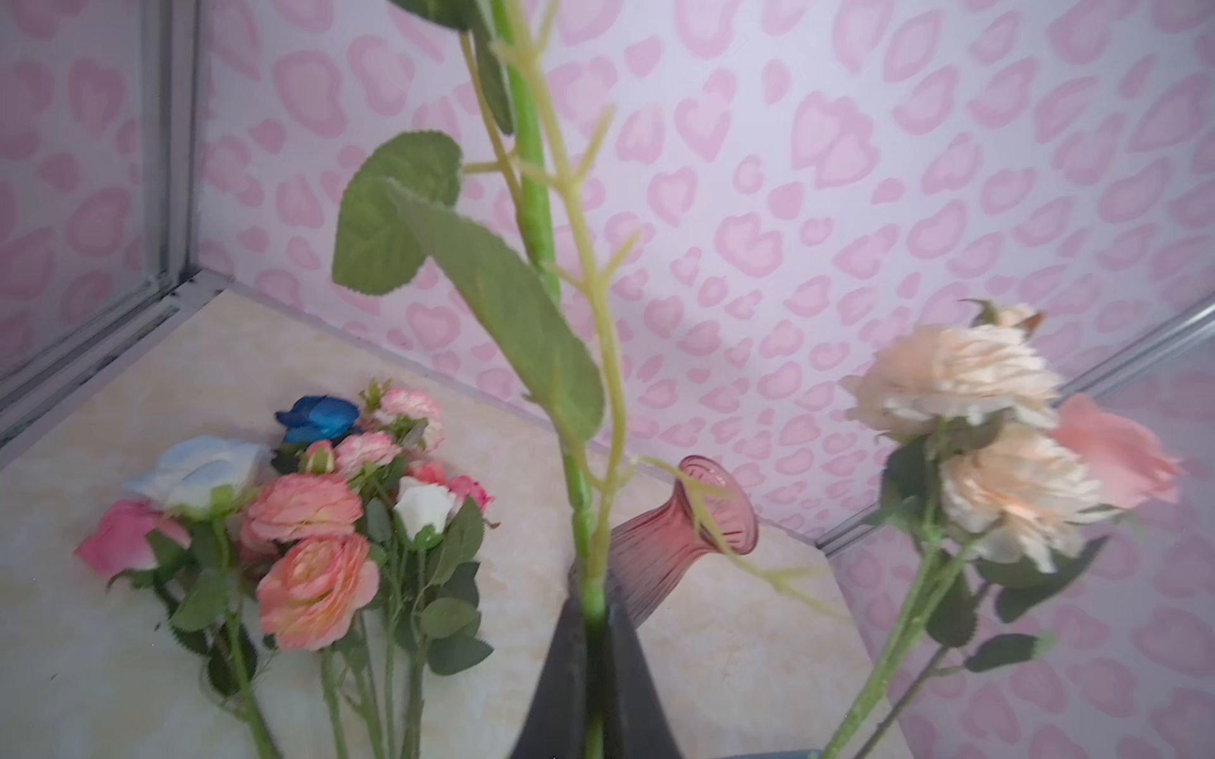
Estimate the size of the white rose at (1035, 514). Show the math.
Real size ≈ 6.6 cm
Opposite edges: (983, 448), (1067, 554)
Size in pixels = sqrt((1067 - 983)^2 + (554 - 448)^2) = 135 px
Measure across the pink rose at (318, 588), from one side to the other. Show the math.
Real size ≈ 6.5 cm
Opposite edges: (285, 555), (350, 621)
Size in pixels = sqrt((350 - 285)^2 + (621 - 555)^2) = 93 px
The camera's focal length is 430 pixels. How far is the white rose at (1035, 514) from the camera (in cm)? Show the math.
Depth = focal length * real size / size in pixels = 430 * 6.6 / 135 = 21.0 cm
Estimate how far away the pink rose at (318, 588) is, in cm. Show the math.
Depth = focal length * real size / size in pixels = 430 * 6.5 / 93 = 30.1 cm
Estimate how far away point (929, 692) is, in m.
0.713
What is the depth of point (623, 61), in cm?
42.8
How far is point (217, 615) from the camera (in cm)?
29.5
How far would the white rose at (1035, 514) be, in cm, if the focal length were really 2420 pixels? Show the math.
Depth = focal length * real size / size in pixels = 2420 * 6.6 / 135 = 118.3 cm
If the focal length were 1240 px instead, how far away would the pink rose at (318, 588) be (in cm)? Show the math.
Depth = focal length * real size / size in pixels = 1240 * 6.5 / 93 = 86.7 cm
